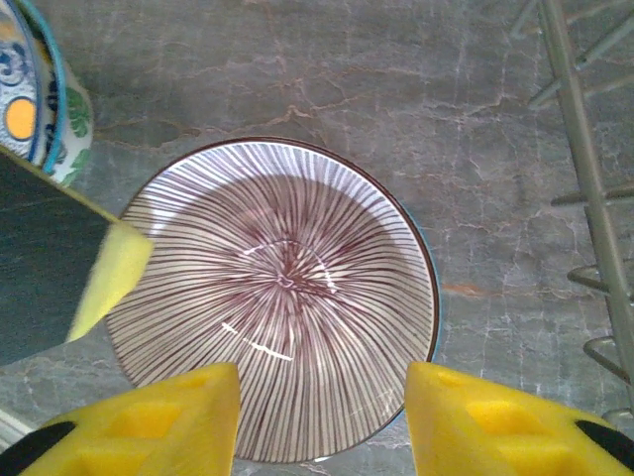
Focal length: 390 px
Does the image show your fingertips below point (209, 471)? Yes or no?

No.

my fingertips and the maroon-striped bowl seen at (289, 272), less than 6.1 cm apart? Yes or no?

No

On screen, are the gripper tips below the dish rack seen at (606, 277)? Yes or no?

Yes.

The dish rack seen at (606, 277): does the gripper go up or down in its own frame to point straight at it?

In the gripper's own frame, pointing straight at the dish rack seen at (606, 277) requires the gripper to move down.

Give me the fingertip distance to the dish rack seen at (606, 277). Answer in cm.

The fingertips are 16.1 cm from the dish rack seen at (606, 277).

